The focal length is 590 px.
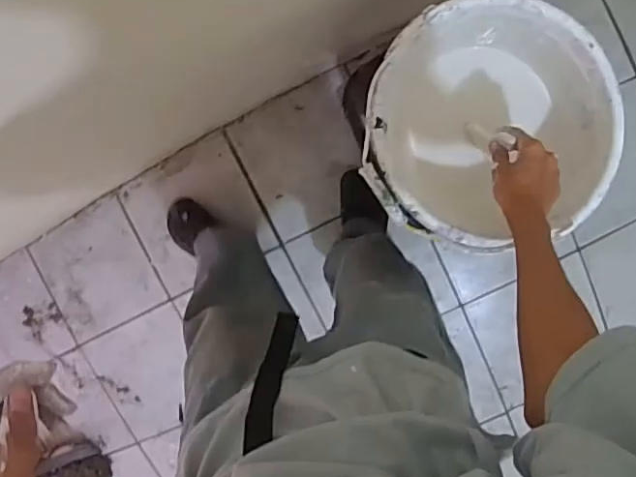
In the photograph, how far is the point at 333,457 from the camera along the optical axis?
1.248 feet

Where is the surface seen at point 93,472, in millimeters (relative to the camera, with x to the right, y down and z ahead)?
(-648, 671, 1528)

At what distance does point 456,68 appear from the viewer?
74.0cm

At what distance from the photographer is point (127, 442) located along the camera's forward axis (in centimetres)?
151.6

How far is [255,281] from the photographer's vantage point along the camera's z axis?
1008 mm

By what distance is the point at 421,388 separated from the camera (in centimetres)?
45.7

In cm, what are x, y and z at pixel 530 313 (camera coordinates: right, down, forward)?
(17.8, 6.2, 47.3)

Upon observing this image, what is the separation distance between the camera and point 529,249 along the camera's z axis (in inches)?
21.22

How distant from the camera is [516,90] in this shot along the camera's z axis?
29.65 inches

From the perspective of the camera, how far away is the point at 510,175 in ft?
1.994

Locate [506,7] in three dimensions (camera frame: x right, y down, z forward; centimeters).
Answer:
(21.3, -26.3, 61.1)

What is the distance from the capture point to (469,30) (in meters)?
0.640
